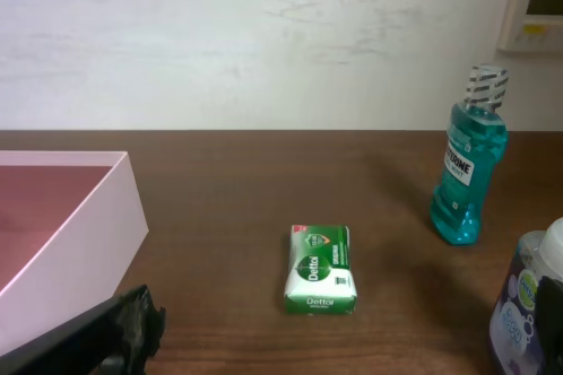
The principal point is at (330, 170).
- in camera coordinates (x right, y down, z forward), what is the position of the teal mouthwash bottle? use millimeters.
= [131, -35, 330]
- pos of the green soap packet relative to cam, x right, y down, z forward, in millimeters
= [-9, 90, 290]
